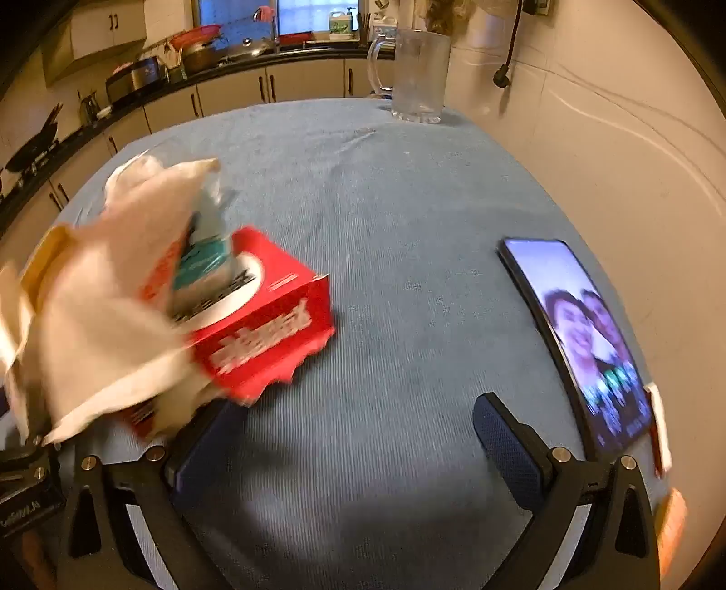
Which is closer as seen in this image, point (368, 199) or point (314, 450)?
point (314, 450)

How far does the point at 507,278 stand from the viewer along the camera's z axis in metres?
0.166

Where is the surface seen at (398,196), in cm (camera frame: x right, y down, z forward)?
(3.3, -9.4, 21.0)

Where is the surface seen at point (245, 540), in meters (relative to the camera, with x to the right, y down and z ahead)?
(-0.048, 0.097, 0.082)

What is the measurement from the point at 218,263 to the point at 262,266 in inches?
0.80

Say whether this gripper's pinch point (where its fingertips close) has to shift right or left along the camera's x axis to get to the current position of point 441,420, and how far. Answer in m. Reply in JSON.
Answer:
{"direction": "right", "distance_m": 0.037}

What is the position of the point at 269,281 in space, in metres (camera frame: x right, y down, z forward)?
(-0.037, -0.013, 0.112)

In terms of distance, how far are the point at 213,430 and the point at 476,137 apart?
43.1cm

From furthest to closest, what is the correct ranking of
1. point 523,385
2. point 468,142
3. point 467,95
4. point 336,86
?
point 336,86 → point 467,95 → point 468,142 → point 523,385

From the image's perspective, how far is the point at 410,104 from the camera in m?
0.318

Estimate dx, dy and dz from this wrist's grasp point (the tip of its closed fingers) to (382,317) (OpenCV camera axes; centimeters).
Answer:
(1.2, -3.4, 1.8)

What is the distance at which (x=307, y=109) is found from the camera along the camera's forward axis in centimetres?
35.3

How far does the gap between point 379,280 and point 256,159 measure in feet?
0.679

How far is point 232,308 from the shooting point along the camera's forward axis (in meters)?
0.103

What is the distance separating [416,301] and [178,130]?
1.758ft

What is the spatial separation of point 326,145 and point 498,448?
308 millimetres

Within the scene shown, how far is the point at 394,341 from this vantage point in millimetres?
139

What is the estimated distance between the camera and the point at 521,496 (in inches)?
2.48

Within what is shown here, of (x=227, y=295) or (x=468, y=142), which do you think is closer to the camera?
(x=227, y=295)

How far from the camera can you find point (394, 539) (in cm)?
8.6

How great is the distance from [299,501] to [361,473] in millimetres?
30

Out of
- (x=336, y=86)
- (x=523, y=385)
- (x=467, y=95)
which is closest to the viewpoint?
(x=523, y=385)

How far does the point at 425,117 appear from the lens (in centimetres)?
32.9

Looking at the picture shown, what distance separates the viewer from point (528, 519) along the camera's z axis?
0.086 metres

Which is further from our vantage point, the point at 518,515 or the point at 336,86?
the point at 336,86

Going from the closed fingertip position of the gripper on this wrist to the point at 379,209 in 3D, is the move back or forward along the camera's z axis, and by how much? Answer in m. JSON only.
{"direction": "forward", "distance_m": 0.070}

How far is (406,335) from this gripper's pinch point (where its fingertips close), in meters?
0.037
